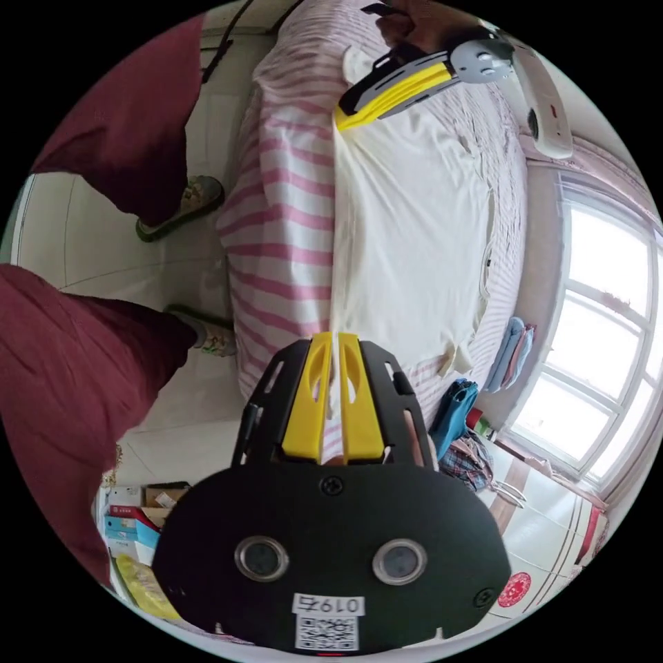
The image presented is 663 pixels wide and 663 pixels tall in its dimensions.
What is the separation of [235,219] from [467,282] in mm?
545

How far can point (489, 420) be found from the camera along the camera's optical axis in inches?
66.23

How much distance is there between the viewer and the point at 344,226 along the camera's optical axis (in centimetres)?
18.1

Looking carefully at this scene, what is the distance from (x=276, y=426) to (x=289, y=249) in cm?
15.9

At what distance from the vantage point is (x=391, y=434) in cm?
6.3

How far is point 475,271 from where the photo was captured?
45.2cm

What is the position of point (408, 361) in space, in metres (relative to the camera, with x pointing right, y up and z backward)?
(0.145, -0.049, -0.358)

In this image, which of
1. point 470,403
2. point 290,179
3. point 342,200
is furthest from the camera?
point 470,403

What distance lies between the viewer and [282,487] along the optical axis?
0.140ft

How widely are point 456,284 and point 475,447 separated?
1605mm

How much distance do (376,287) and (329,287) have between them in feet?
0.256

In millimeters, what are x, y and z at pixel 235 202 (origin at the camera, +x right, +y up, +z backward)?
(-131, 179, -201)

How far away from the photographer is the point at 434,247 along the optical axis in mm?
303

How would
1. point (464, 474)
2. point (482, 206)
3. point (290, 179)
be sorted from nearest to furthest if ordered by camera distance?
point (290, 179) → point (482, 206) → point (464, 474)

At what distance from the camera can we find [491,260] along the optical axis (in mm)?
529

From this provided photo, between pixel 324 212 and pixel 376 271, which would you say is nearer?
pixel 324 212

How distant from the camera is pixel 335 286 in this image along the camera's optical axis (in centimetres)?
19.9

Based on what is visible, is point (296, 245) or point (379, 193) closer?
point (296, 245)

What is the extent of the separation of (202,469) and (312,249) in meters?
1.454

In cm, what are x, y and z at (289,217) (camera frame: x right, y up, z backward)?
(-4.2, 11.1, -15.9)

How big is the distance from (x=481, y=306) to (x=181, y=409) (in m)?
1.362

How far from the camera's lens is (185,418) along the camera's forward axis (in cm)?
75.4

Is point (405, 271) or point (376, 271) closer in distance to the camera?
point (376, 271)
